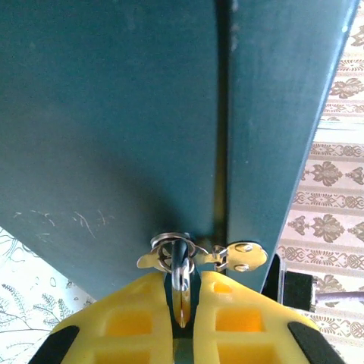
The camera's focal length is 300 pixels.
Q1. How far is the point at (177,148) from the tin at pixel (84,113), in mm? Format: JSON
A1. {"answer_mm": 19}

Q2. What is the depth value of the latch at pixel (239,256), in mm? Format: JSON
A2. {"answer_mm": 88}

Q3. How far away from the viewer does the tin at pixel (84,113) sit, in mm? Format: JSON
A3. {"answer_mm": 54}

Q4. Along the viewing direction, how far away is the padlock at pixel (181,292), in mm? Format: JSON
A4. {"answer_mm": 77}

